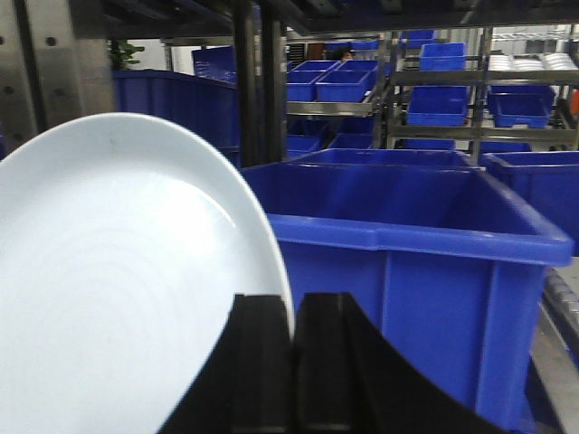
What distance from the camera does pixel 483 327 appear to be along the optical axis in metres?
0.298

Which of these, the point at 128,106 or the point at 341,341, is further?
the point at 128,106

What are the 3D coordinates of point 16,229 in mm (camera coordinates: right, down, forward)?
(-106, 11, 176)

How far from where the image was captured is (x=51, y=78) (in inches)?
17.32

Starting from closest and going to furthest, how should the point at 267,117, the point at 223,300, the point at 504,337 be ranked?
the point at 223,300
the point at 504,337
the point at 267,117

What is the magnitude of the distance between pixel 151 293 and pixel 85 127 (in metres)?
0.064

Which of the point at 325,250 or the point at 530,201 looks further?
the point at 530,201

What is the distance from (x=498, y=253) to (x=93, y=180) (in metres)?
0.231

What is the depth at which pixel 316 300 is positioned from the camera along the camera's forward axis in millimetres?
109

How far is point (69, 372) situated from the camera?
16.2 cm

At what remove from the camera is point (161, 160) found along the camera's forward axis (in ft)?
0.537

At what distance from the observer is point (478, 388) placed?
0.307 metres

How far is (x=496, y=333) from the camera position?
295 millimetres

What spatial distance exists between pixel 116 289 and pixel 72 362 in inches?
1.18

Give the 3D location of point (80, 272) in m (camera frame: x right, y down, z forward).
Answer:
(-0.078, 0.027, 0.170)

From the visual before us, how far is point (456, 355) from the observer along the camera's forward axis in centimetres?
30.7

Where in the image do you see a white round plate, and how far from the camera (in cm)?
(118,289), 16.5 cm

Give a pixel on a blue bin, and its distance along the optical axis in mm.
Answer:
(407,235), 289 mm

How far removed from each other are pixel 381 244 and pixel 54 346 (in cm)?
19.5
